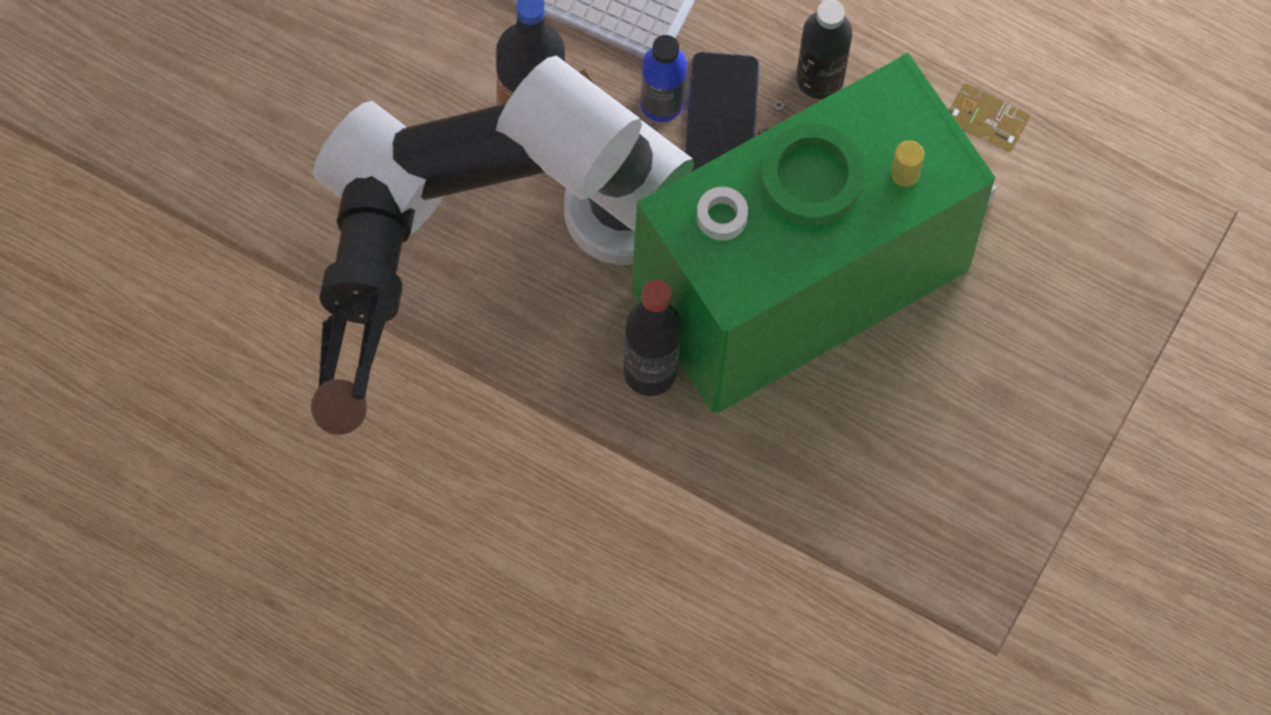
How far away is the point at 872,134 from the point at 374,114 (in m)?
0.535

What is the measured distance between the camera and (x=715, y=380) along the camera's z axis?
4.218 meters

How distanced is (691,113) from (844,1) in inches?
36.17

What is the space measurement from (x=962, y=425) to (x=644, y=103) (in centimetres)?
51.6

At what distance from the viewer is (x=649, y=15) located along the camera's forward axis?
14.655 ft

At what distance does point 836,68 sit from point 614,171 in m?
0.457

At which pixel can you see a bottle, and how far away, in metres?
[824, 51], 4.337 metres

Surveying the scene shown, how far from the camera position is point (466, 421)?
5065 millimetres

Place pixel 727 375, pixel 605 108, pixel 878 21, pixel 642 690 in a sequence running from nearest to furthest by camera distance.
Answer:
pixel 605 108 < pixel 727 375 < pixel 642 690 < pixel 878 21

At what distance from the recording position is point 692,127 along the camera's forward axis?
442.5 cm

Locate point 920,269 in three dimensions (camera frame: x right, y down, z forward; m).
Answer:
(0.314, -0.097, 4.272)

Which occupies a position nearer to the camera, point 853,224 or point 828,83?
point 853,224

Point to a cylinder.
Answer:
(908, 163)

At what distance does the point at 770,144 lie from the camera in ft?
13.547

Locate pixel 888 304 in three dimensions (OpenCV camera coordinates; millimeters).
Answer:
(280, -59, 4315)

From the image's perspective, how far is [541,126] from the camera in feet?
12.943

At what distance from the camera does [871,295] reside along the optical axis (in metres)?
4.251

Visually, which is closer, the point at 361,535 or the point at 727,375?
the point at 727,375

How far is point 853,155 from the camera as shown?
162.49 inches
